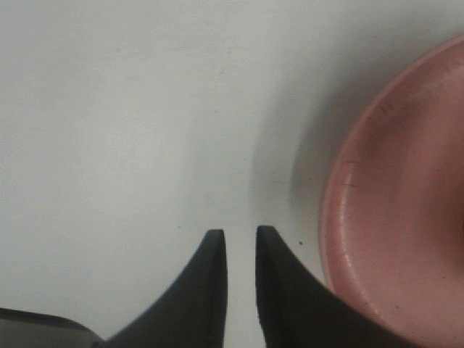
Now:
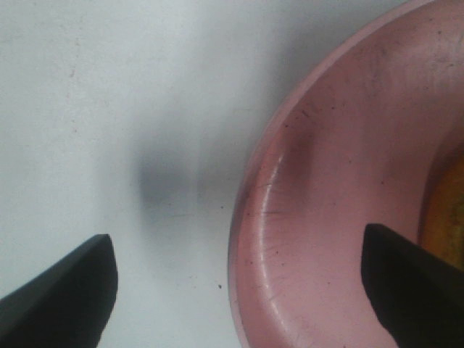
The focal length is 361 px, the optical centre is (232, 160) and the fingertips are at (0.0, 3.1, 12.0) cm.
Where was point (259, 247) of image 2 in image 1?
[341, 212]
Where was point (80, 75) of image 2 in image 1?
[226, 73]
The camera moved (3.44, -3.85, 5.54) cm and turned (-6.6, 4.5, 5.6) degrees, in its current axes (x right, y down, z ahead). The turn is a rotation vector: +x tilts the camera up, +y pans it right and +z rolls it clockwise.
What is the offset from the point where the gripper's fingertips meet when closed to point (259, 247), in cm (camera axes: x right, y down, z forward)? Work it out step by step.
In image 1: (341, 212)
Lens distortion: small
Corrected for the turn = (341, 212) rotated by (6.6, -4.5, -5.6) degrees = (312, 160)
Parallax in y = 160 - 247 = -87 px
Pixels from centre = 160 - 160 = 0 px
Depth = (focal length * move down - pixels from centre * move ahead) / parallax = (361 * (-3.85) - 0 * 5.54) / (-87) = (-1389.85 - 0) / (-87) = -1389.85 / (-87) = 16.0 cm
Right of the camera = (x - centre x) * depth / focal length = (259 - 232) * 16.0 / 361 = 1.2 cm
Down from the camera = (y - centre y) * depth / focal length = (247 - 160) * 16.0 / 361 = 3.9 cm
Offset = (right, down, depth) - fingertips = (1.2, 3.9, 16.0) - (0.0, 3.1, 12.0) = (1.2, 0.8, 4.0) cm
If I closed now, would that point be between the fingertips? no
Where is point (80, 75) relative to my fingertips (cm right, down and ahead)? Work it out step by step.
In image 1: (226, 73)
Lens distortion: small
Corrected for the turn = (226, 73) rotated by (6.6, -4.5, -5.6) degrees = (186, 29)
Parallax in x = 186 - 80 = 106 px
Pixels from centre = 186 - 232 = -46 px
Depth = (focal length * move right - pixels from centre * move ahead) / parallax = (361 * 3.44 - (-46) * 5.54) / 106 = (1241.84 - (-254.84)) / 106 = 1496.68 / 106 = 14.1 cm
Right of the camera = (x - centre x) * depth / focal length = (80 - 232) * 14.1 / 361 = -5.9 cm
Down from the camera = (y - centre y) * depth / focal length = (75 - 160) * 14.1 / 361 = -3.3 cm
Offset = (right, down, depth) - fingertips = (-5.9, -3.3, 14.1) - (0.0, 3.1, 12.0) = (-5.9, -6.4, 2.1) cm
If I closed now, would that point be between the fingertips? no
